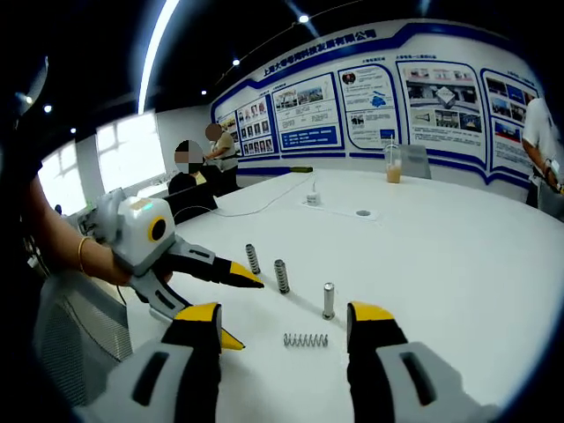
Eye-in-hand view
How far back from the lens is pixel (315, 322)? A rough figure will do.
about 21 cm

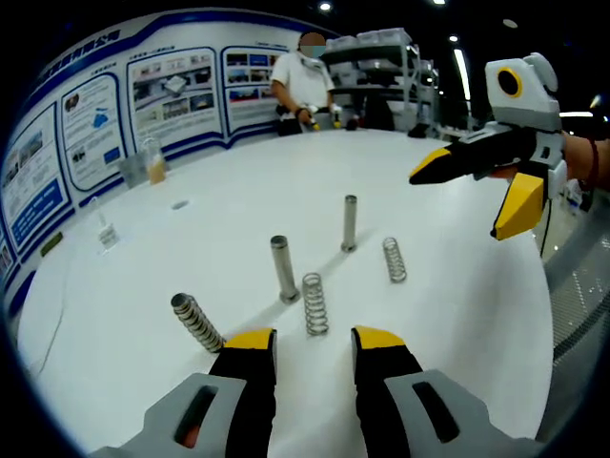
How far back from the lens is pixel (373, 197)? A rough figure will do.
about 32 cm

